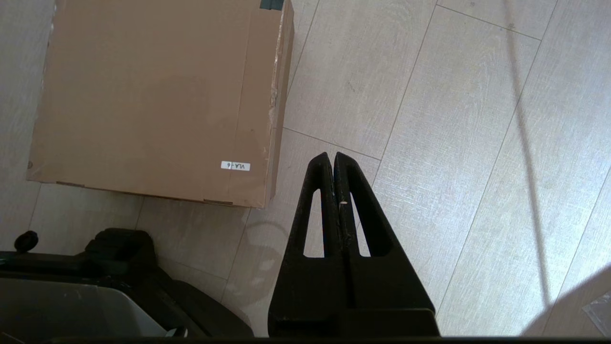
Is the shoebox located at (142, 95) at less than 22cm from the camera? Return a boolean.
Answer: false
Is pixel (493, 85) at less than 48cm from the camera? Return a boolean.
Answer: false
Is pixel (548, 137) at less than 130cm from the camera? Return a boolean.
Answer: true
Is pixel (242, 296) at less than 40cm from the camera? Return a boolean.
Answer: false
